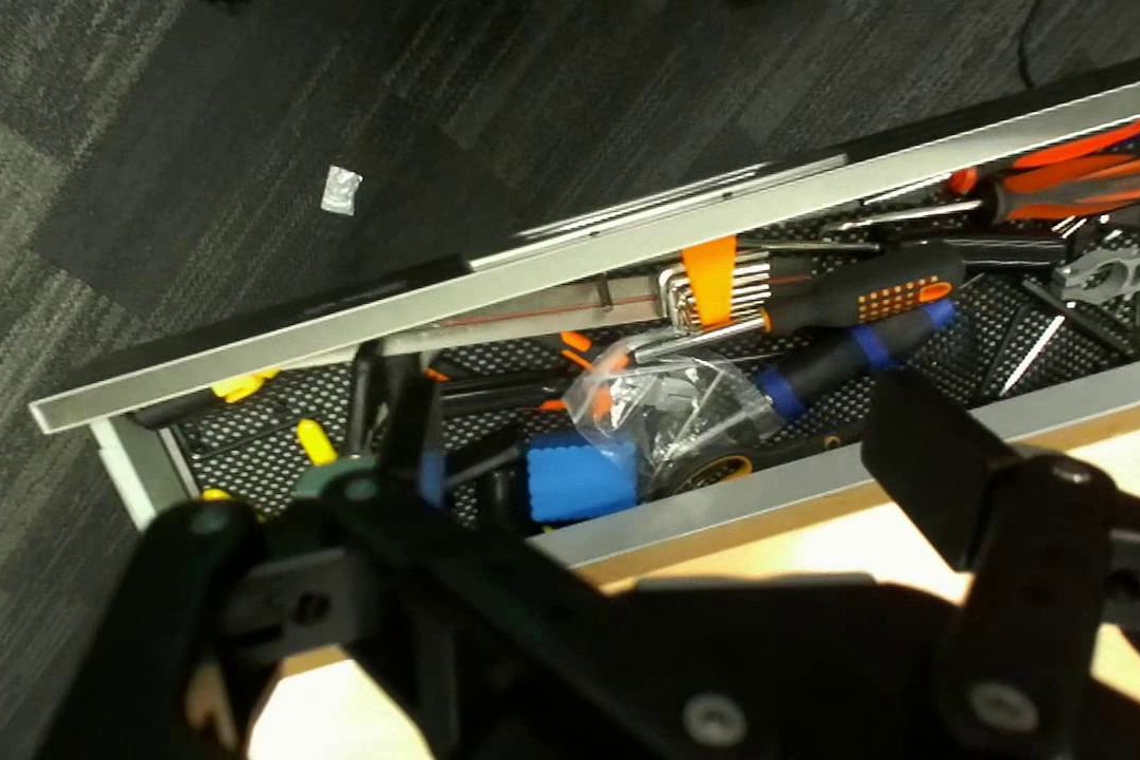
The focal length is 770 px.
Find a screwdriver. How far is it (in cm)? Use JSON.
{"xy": [886, 283], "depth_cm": 43.4}
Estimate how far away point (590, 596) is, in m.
0.084
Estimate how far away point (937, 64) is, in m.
1.195
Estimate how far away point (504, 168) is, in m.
1.177
